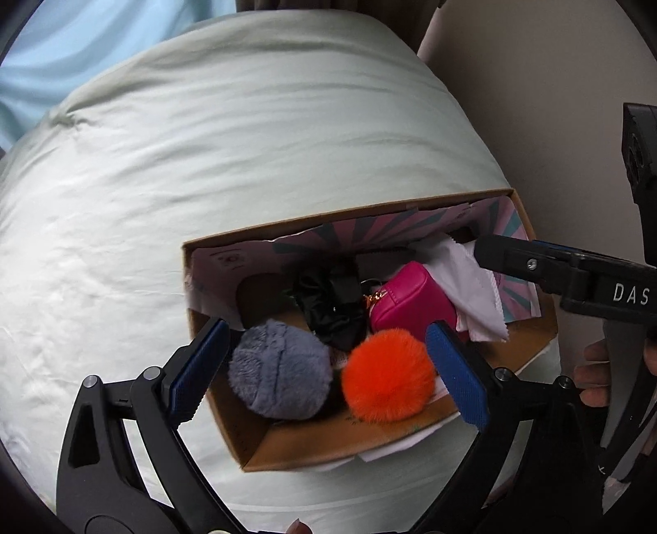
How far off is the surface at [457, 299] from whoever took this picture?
192 mm
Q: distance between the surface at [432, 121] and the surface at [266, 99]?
267 mm
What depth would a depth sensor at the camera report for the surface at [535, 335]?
191 mm
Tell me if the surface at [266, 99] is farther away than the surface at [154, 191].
Yes
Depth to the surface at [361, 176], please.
306 mm
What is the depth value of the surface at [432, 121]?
353 mm
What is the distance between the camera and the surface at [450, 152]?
339 mm
